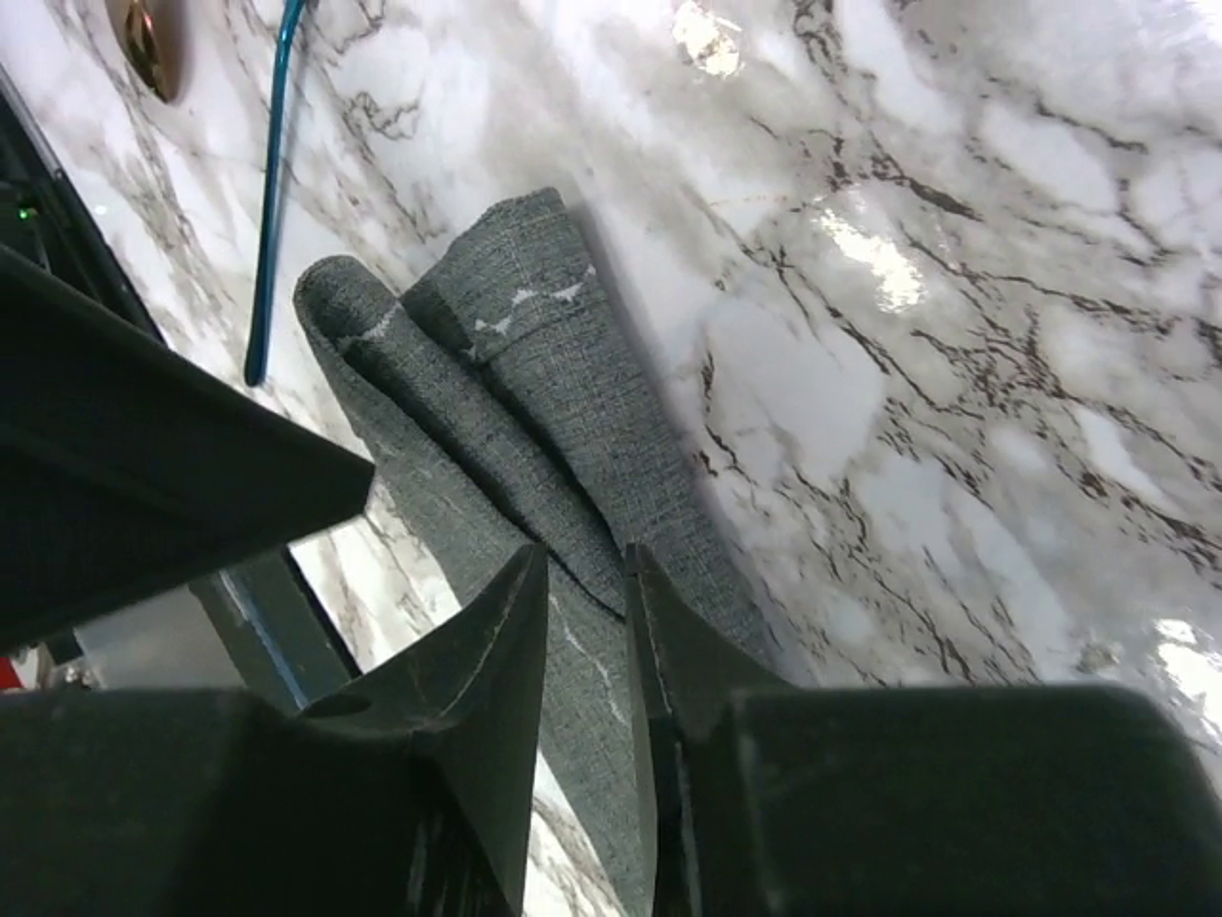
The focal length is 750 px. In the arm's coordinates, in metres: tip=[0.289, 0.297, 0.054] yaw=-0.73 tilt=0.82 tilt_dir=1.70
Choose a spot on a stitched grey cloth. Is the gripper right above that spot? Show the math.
Stitched grey cloth: at (493, 392)
Spot straight below the gripper: (685, 503)
Error right in the picture ~ -0.051 m
Error up in the picture ~ 0.021 m
Picture right, in the arm's axes = (cos(yaw), sin(yaw)) = (cos(-0.73), sin(-0.73)) = (0.745, -0.667)
Picture up, in the arm's axes = (-sin(yaw), cos(yaw)) = (0.667, 0.745)
Move = error right * picture right + error up * picture up = -0.051 * (0.745, -0.667) + 0.021 * (0.667, 0.745) = (-0.024, 0.050) m
Target = tip + move = (0.289, 0.297) + (-0.024, 0.050) = (0.265, 0.347) m
Length of the move = sqrt((-0.024)**2 + 0.050**2) = 0.055 m
Lined up (within 0.02 m)? 0.055 >= 0.02, so no
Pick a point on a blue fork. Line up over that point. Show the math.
Blue fork: at (264, 277)
Spot straight below the gripper: (685, 503)
Error right in the picture ~ -0.188 m
Error up in the picture ~ 0.038 m
Picture right, in the arm's axes = (cos(yaw), sin(yaw)) = (cos(-0.73), sin(-0.73)) = (0.745, -0.667)
Picture up, in the arm's axes = (-sin(yaw), cos(yaw)) = (0.667, 0.745)
Move = error right * picture right + error up * picture up = -0.188 * (0.745, -0.667) + 0.038 * (0.667, 0.745) = (-0.115, 0.154) m
Target = tip + move = (0.289, 0.297) + (-0.115, 0.154) = (0.174, 0.451) m
Length of the move = sqrt((-0.115)**2 + 0.154**2) = 0.192 m
Lined up before moving (within 0.02 m)? 0.192 >= 0.02, so no
